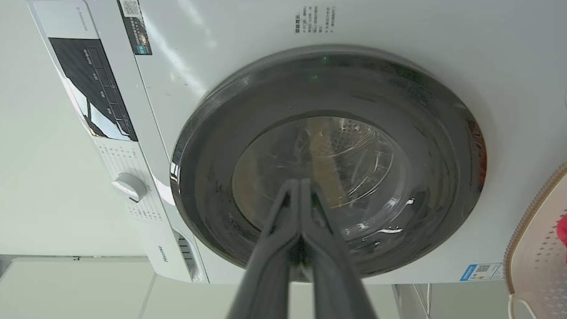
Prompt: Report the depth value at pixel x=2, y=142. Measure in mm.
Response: Approximately 1298 mm.

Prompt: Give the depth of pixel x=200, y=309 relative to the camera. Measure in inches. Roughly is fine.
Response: It's about 57 in away.

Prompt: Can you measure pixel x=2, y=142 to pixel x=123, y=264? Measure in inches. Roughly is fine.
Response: About 33 in, straight-line.

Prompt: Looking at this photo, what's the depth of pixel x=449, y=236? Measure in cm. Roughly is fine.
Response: I'd say 54 cm.

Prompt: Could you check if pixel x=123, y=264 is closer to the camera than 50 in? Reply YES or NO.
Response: NO

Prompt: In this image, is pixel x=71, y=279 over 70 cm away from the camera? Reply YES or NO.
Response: YES

